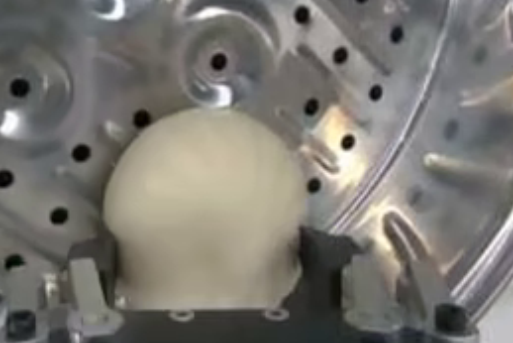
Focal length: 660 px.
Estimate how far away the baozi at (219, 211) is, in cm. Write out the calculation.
Actual span ~ 7.3 cm
Endpoints: (103, 211), (306, 211)
Apparent span = 306 - 103 = 203 px
Depth = focal length * actual span / apparent span = 660 * 7.3 / 203 = 23.7 cm
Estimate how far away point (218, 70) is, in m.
0.24
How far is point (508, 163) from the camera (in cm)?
22.6
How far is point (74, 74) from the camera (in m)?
0.22
